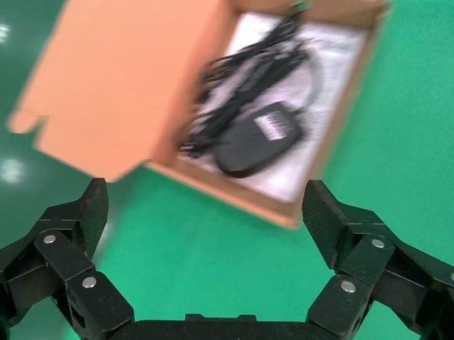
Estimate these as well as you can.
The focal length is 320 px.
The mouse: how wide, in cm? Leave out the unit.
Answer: 5.9
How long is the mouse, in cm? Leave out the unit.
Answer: 10.0
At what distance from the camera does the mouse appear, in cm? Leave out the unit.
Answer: 34.6
